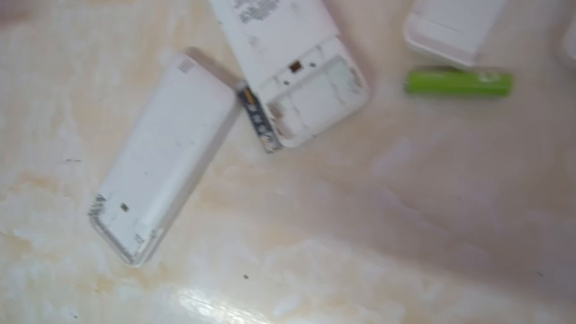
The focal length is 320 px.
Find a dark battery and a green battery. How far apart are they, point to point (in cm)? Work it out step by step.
Dark battery: pixel (257, 117), depth ≈ 18.4 cm
Green battery: pixel (458, 83), depth ≈ 14.8 cm
Difference in the image plane ≈ 9.3 cm
Depth difference = 18.4 − 14.8 = 3.6 cm
Distance = √(difference in the image plane² + depth difference²) = √(9.3² + 3.6²) = 10.0 cm
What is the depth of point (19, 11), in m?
0.272
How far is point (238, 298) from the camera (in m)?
0.195
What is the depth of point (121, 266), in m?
0.227
